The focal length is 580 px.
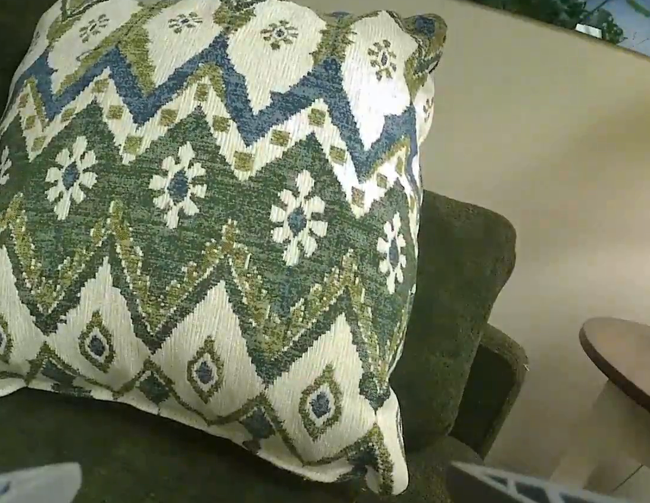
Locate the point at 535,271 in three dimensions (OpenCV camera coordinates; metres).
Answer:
(0.544, 0.047, 1.510)

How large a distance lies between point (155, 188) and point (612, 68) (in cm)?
133.1

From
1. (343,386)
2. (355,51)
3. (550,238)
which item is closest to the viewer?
(343,386)

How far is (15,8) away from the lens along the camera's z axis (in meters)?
0.614

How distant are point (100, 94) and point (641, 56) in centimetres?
134.5

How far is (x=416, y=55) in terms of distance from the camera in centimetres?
46.5

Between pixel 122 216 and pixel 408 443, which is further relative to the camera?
pixel 408 443

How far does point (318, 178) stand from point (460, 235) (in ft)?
0.857

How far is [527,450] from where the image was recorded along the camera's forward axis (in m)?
1.555

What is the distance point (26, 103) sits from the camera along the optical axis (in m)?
0.456

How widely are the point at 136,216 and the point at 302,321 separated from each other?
13.9 centimetres

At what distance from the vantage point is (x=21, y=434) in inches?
16.22

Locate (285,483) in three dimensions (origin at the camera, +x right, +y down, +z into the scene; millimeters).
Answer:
(-29, 193, 466)

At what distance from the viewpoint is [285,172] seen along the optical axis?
1.324 ft

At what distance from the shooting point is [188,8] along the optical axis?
1.565ft

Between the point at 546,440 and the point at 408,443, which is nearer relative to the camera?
the point at 408,443

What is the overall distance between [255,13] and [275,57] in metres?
0.063

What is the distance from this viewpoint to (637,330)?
1.124 meters

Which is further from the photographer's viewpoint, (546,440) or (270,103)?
(546,440)

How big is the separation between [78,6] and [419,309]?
43.1 centimetres

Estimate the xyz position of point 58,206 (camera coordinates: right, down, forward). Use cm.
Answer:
(-19.4, -3.6, 40.8)

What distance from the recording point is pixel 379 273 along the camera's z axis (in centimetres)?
40.9

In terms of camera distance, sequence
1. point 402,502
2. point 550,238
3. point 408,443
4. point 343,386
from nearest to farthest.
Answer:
point 343,386 < point 402,502 < point 408,443 < point 550,238
